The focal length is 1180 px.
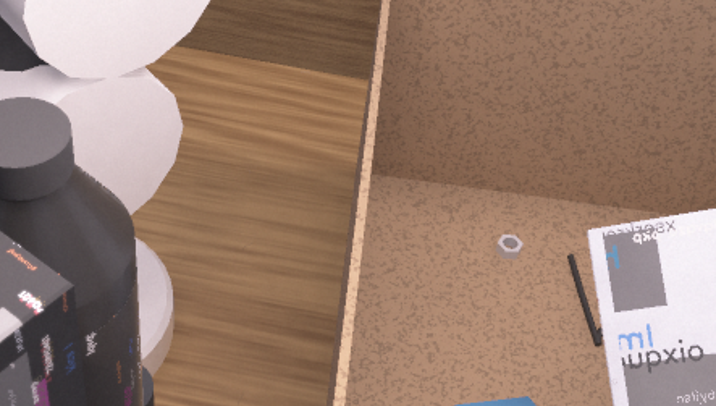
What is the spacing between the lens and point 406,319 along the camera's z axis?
0.802 metres

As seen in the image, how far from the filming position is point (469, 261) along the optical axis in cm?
84.5

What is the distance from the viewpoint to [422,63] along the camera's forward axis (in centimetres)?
81.7

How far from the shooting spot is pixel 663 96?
2.690 feet

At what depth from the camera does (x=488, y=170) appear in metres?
0.884

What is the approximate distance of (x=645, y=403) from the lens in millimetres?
542

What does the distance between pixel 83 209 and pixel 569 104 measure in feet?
1.755

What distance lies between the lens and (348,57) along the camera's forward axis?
123.4 centimetres

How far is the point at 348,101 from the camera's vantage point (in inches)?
37.67

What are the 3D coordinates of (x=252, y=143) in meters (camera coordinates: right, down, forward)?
(-0.081, -0.046, 0.911)

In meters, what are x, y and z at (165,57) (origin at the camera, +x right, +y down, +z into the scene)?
(-0.158, -0.120, 0.971)

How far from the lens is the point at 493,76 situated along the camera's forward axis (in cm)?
82.0

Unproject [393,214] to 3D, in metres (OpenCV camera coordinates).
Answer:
(0.026, 0.008, 0.870)
